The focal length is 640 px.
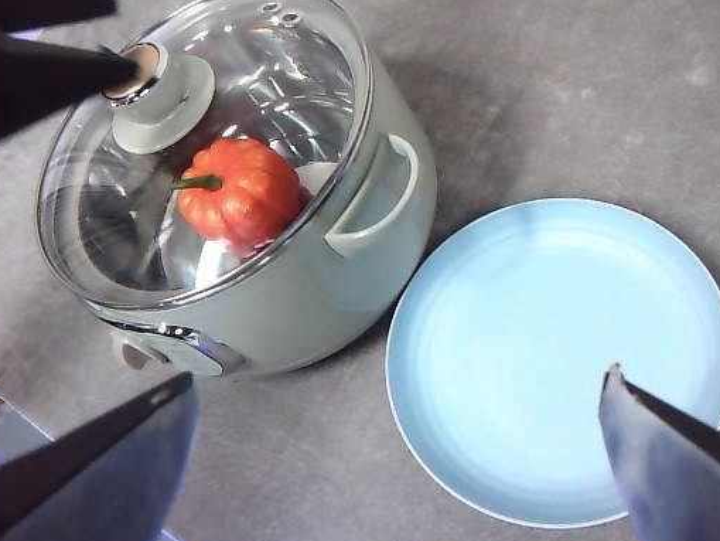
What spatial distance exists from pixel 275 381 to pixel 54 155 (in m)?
0.213

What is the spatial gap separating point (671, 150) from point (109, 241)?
0.379 metres

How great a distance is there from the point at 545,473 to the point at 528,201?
6.67 inches

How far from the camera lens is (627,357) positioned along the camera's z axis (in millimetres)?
367

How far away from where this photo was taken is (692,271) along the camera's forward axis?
355 mm

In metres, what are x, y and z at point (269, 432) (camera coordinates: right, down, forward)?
(-0.063, 0.114, 0.454)

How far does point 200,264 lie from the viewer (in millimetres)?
465

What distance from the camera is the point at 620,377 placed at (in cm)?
12.5

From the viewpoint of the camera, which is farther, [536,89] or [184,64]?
[536,89]

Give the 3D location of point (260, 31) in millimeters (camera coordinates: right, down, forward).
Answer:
(-69, -166, 450)

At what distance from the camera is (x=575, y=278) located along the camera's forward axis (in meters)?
0.400

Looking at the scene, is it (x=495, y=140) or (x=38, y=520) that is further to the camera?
(x=495, y=140)

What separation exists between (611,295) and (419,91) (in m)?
0.241

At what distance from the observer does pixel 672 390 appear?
0.349 meters

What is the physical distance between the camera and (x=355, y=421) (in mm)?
429

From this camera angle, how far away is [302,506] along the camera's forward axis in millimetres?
420

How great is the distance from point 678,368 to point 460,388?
12.8 centimetres

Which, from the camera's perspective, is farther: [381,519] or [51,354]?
[51,354]

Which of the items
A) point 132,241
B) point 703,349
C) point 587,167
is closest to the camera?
point 703,349

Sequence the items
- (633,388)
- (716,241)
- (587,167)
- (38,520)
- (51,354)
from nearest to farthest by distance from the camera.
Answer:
(38,520)
(633,388)
(716,241)
(587,167)
(51,354)

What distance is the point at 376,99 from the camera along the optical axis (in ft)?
1.193

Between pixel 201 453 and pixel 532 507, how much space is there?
9.52 inches

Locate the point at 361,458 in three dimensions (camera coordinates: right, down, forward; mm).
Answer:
(1, 122, 416)
